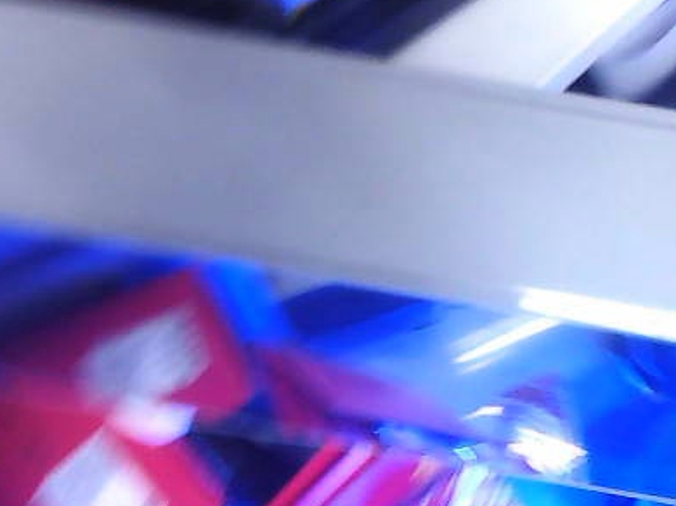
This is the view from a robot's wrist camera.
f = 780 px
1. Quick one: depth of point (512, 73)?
40.1 centimeters
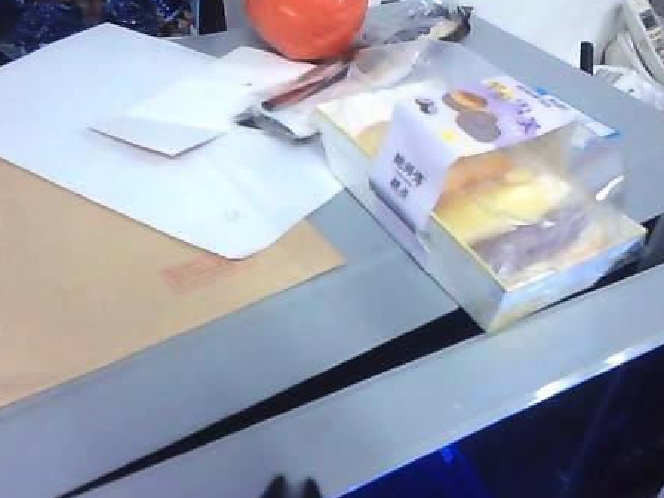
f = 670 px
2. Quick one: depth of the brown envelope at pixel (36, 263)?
27.0 centimeters
